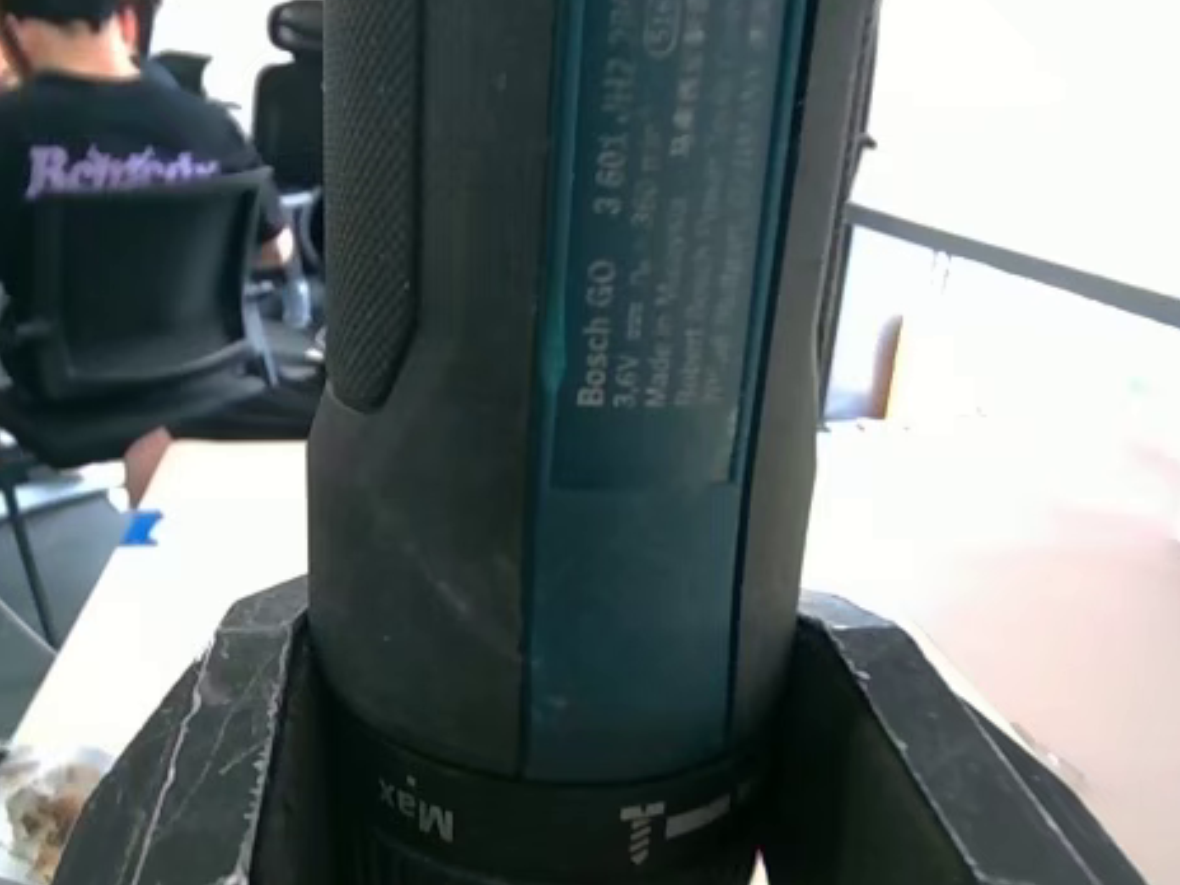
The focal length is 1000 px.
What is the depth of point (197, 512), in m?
0.585
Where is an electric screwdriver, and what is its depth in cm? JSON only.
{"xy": [586, 207], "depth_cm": 5.8}
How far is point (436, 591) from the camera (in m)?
0.066
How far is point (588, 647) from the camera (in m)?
0.065
